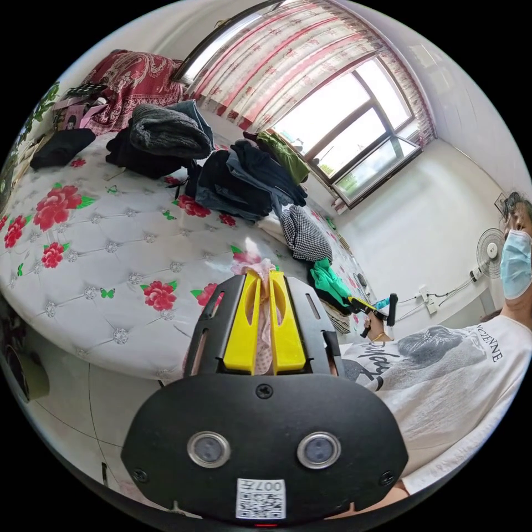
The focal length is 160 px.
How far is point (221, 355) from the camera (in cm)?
6.2
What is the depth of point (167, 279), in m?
0.345
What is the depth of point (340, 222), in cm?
241.5
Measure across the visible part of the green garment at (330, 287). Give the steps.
Real size ≈ 26.1 cm
Endpoints: (314, 263), (343, 305)
Size in pixels = √((343 - 314)² + (305 - 263)²) = 51 px
